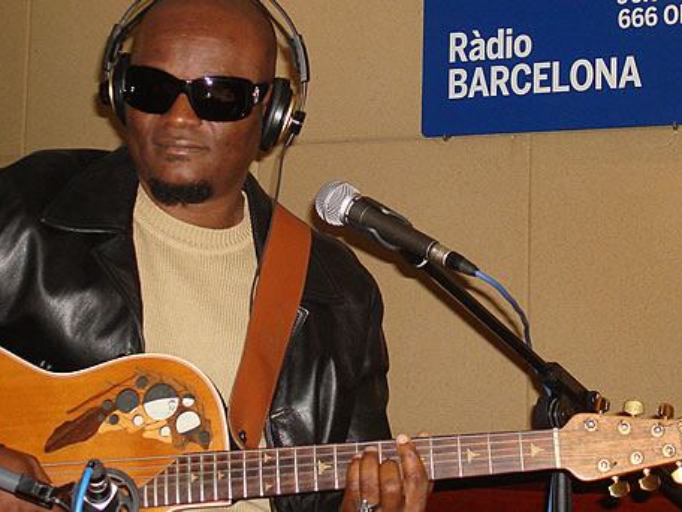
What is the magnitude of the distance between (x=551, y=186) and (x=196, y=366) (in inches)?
51.4

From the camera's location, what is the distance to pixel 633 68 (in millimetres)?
3491

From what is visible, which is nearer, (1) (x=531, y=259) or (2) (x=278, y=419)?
(2) (x=278, y=419)

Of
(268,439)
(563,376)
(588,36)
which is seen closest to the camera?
(563,376)

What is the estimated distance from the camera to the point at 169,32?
305 centimetres

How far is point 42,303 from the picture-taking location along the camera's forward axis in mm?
2838

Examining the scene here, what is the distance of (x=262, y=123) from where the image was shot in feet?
10.3

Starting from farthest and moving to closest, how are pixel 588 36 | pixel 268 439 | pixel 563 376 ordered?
pixel 588 36, pixel 268 439, pixel 563 376

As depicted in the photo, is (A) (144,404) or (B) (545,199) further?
(B) (545,199)

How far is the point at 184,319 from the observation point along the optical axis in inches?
115

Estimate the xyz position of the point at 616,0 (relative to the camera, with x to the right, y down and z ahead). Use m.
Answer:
(0.79, -0.73, 3.54)

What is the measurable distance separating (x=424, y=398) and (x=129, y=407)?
1.41 m

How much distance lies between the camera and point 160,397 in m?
2.51

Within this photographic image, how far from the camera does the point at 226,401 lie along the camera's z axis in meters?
2.78

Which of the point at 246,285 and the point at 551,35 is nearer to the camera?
the point at 246,285

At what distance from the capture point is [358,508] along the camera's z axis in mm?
2459

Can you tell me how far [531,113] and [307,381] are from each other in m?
1.13

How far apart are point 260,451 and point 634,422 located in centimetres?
74

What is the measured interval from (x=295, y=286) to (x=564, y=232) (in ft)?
3.17

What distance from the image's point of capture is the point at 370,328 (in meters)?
3.20

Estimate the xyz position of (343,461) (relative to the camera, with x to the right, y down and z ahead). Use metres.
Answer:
(0.00, 0.41, 2.50)

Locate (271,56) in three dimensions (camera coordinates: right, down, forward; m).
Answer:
(-0.18, -0.51, 3.19)

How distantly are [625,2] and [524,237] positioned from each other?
73 cm
